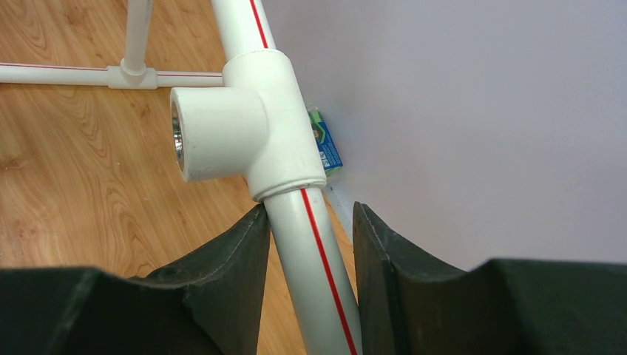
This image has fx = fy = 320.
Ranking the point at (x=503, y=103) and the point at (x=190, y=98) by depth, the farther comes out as the point at (x=503, y=103).
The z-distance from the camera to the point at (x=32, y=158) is 41.0 cm.
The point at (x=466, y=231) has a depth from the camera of 46.7 cm.
